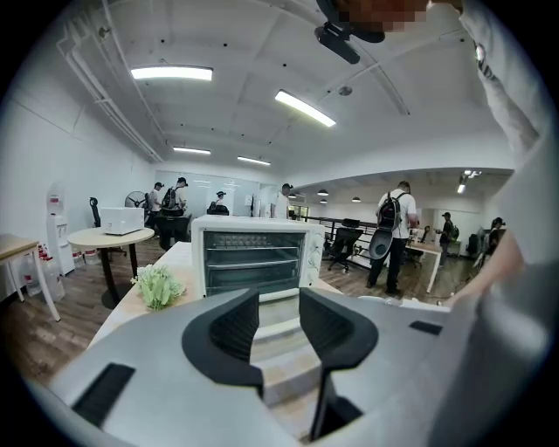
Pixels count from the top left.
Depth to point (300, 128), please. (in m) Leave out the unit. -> 3.51
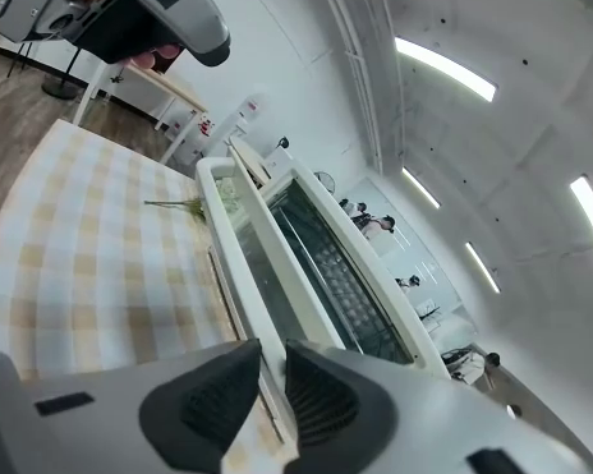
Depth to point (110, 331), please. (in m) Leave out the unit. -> 0.15
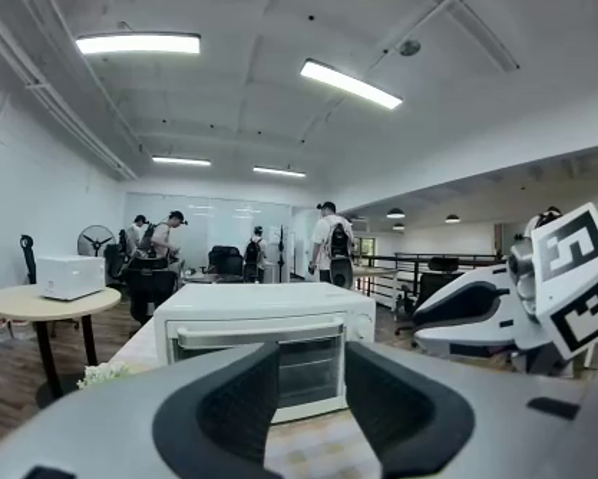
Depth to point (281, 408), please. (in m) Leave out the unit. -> 0.40
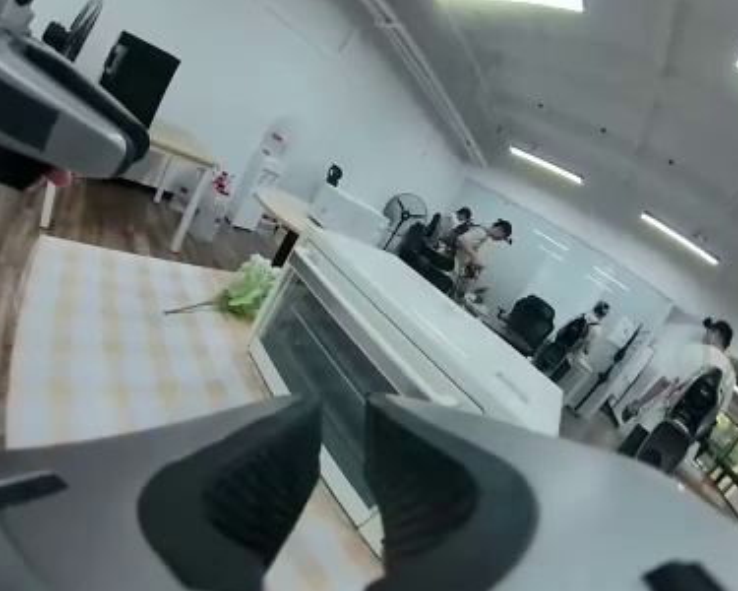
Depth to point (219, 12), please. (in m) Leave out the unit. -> 1.73
